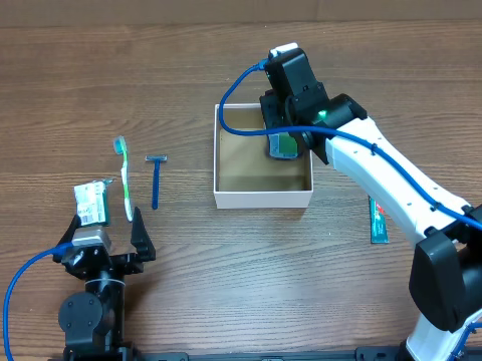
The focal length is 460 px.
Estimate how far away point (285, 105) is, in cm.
69.8
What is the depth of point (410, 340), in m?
0.670
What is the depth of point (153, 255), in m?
0.731
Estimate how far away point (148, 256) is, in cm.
73.2
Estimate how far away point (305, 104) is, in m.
0.629
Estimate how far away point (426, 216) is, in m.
0.471
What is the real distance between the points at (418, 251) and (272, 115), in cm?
37.3
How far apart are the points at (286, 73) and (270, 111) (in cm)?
14.5
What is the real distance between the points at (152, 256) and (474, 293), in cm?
46.8
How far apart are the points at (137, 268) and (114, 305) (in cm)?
6.8
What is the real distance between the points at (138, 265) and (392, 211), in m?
0.400
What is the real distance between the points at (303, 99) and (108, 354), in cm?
45.5
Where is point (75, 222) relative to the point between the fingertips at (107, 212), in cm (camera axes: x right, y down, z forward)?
-4.7, 1.5, -1.5
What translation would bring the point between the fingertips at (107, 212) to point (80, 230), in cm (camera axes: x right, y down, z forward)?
-4.5, 3.0, 0.1
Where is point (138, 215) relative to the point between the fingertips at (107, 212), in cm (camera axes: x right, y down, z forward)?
5.4, 0.4, -1.7
